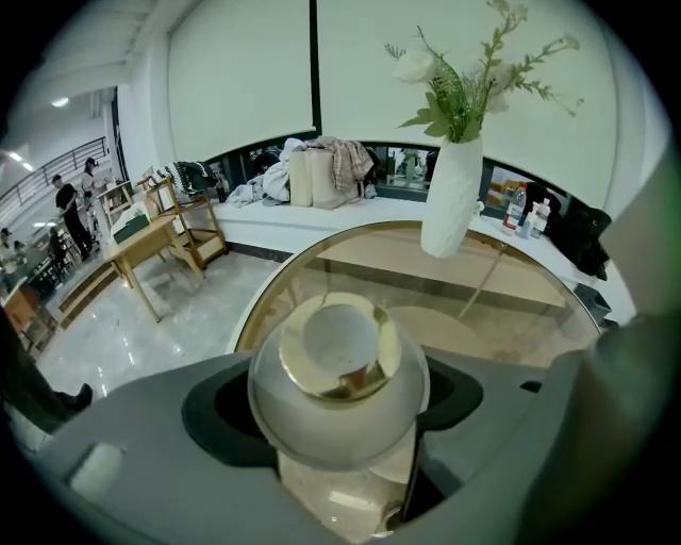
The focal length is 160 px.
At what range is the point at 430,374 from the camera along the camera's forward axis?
0.243 ft

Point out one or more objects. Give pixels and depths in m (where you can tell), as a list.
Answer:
- container (337, 352): 0.070 m
- white vase (452, 197): 0.186 m
- glass table (522, 310)

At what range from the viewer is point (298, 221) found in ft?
2.650

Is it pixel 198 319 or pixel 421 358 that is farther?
pixel 198 319

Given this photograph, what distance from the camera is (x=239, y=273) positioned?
1008 mm

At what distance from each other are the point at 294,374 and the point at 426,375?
70 millimetres

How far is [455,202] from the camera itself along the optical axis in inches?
7.35

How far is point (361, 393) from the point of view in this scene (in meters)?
0.062

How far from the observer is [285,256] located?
1.022m

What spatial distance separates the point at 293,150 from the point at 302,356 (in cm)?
78.8

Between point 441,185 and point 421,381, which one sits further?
point 441,185

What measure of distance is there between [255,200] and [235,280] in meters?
0.539

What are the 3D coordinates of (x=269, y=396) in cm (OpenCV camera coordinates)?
(-3.6, 6.4, 6.6)

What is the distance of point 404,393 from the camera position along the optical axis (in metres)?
0.066

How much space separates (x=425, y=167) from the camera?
0.767 meters

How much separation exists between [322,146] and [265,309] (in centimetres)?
74.2

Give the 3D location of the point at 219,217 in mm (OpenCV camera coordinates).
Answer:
(-936, -409, 1041)
